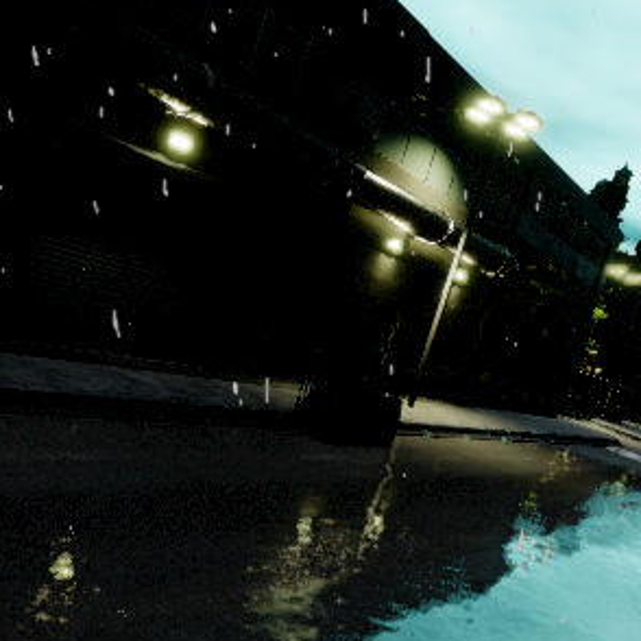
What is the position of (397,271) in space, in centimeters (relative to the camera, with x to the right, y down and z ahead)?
(274, -154, 2392)

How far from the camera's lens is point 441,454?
1752 centimetres

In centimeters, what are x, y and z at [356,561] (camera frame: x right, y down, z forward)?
(47, 307, 854)

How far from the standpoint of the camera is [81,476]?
906 centimetres

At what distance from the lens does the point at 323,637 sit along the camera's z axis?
6366mm

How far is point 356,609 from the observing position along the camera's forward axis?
23.5 feet

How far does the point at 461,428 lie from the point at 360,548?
44.0 feet

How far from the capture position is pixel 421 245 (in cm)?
2454

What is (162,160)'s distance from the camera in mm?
16684

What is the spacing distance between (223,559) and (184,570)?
60 centimetres

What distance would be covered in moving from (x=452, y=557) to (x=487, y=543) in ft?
4.54

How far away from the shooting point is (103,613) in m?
5.92

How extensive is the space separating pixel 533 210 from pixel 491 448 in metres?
12.3

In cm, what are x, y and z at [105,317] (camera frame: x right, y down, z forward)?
(-472, 7, 1697)

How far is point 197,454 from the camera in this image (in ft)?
37.4

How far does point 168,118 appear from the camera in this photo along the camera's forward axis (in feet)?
54.6

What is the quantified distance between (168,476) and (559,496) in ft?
35.0

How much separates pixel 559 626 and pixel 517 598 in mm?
736
